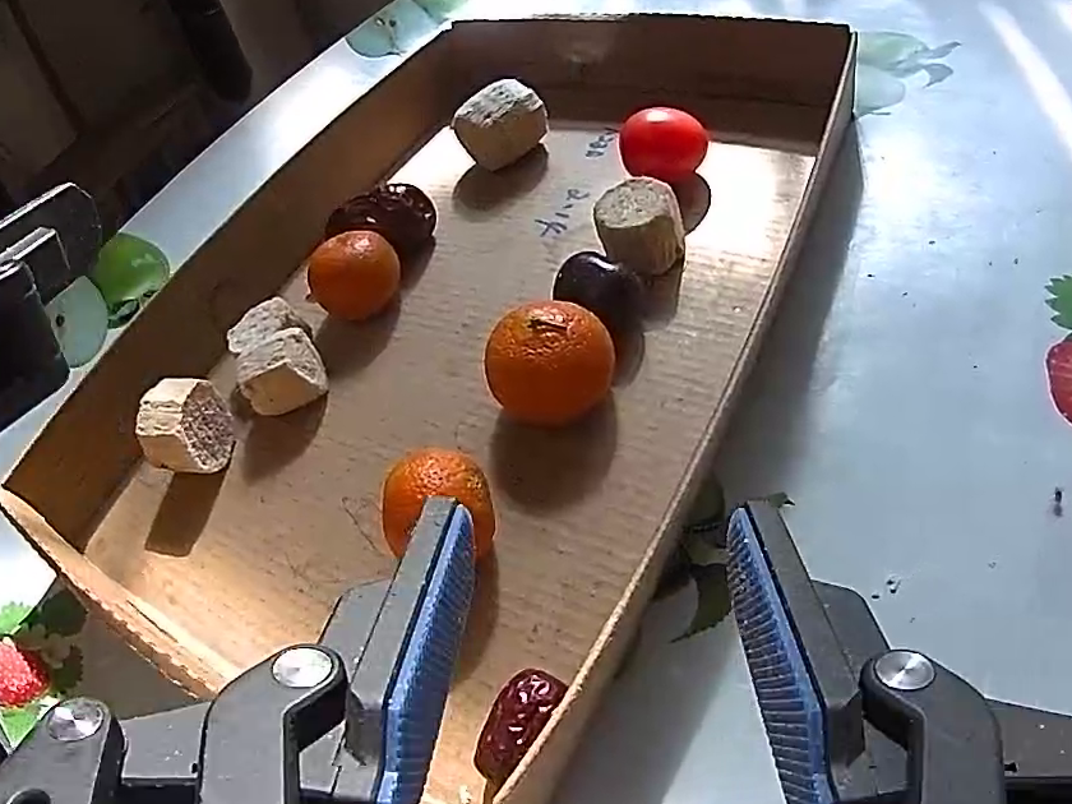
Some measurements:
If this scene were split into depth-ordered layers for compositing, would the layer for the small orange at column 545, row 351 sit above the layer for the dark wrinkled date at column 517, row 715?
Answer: No
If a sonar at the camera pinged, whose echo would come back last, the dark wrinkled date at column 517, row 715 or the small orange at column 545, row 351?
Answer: The small orange
